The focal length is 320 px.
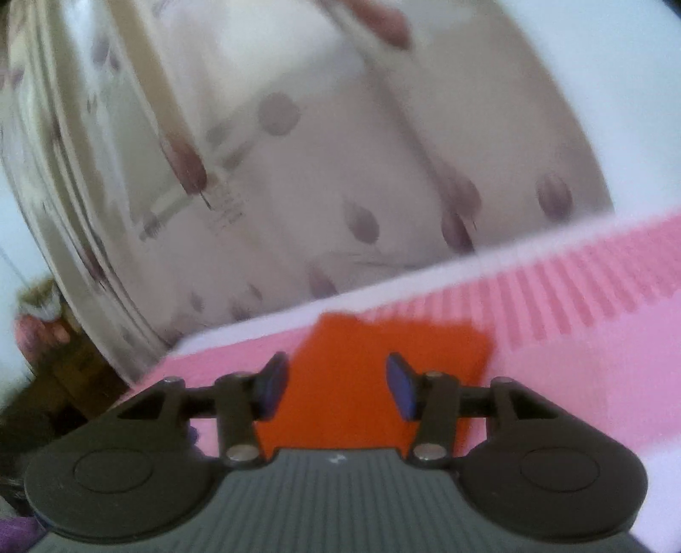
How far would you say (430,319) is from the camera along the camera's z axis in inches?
15.05

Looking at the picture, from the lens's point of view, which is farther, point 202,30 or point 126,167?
point 126,167

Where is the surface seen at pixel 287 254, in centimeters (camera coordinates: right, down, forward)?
(-10.4, -6.0, 60.3)

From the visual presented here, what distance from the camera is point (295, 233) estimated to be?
576 mm

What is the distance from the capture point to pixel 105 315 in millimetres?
1006

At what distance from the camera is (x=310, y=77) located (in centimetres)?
41.8

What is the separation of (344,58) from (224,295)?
56.7 centimetres

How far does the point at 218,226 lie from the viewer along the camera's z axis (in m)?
0.558

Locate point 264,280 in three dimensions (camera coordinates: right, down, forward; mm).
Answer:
(-156, -9, 638)

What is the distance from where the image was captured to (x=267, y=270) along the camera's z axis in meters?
0.626

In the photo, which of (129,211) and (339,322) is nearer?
(339,322)

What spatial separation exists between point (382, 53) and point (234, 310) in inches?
24.52

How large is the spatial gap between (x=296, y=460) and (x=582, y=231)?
478 mm

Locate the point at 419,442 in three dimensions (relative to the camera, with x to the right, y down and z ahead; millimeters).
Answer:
(17, 33, 61)

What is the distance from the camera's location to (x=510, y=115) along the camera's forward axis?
0.345 meters

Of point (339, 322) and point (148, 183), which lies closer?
point (339, 322)

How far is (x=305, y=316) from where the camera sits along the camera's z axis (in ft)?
1.916

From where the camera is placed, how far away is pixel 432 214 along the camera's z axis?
473 millimetres

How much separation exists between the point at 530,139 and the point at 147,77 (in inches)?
26.69

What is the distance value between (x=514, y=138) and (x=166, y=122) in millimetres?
585

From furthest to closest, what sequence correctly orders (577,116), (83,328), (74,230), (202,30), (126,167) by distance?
(83,328), (74,230), (126,167), (202,30), (577,116)

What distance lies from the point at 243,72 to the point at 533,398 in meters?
0.584

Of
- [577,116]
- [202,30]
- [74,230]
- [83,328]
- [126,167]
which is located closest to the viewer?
[577,116]
